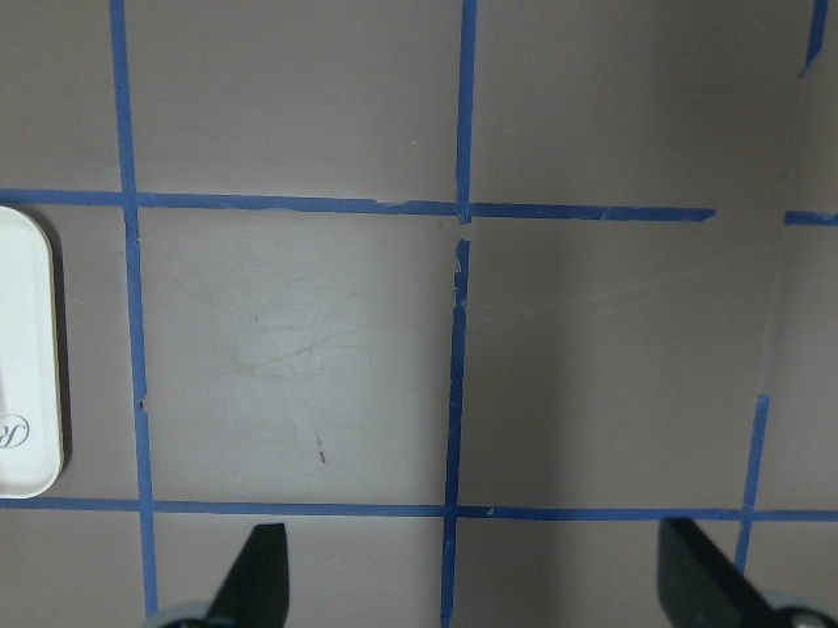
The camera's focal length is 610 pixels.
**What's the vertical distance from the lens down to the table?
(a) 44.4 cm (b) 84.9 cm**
(a) 44.4 cm

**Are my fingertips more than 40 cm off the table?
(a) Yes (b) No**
(b) No

